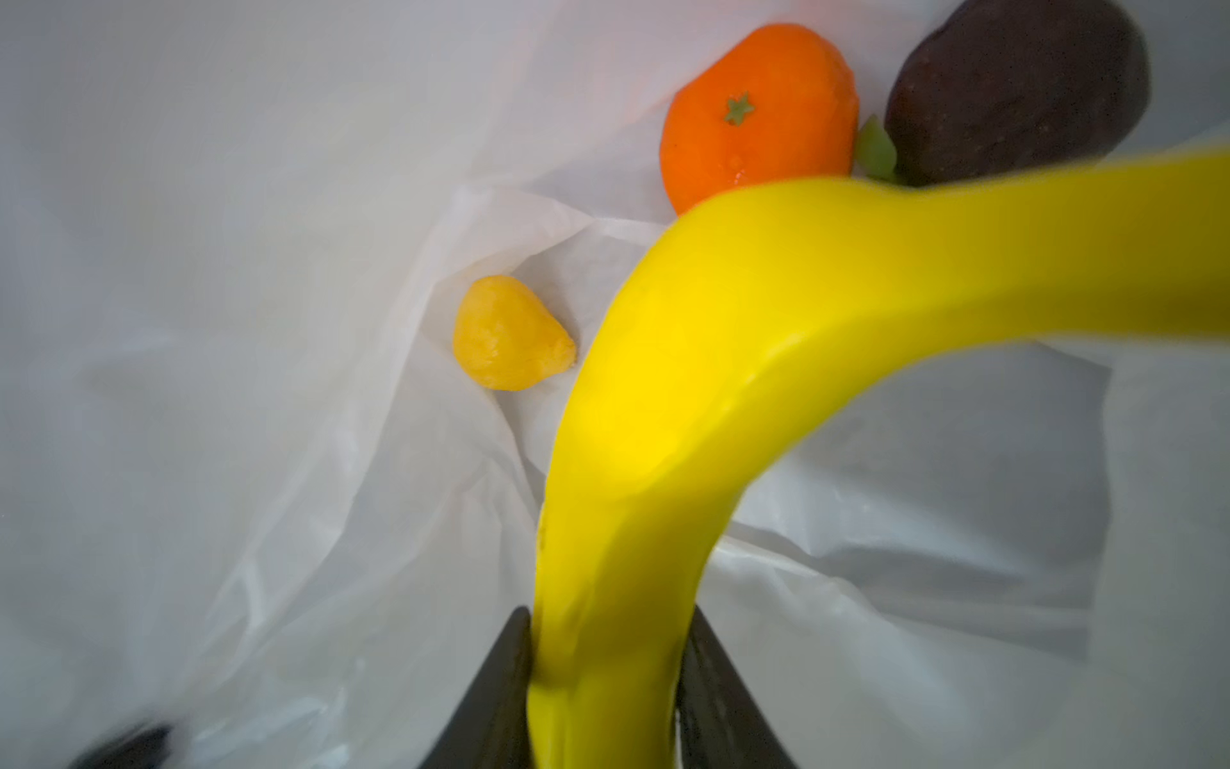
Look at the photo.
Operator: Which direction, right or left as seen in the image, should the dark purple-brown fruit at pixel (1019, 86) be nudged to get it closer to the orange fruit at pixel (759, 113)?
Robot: left
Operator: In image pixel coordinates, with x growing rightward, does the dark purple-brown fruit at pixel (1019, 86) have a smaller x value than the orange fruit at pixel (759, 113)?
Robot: no
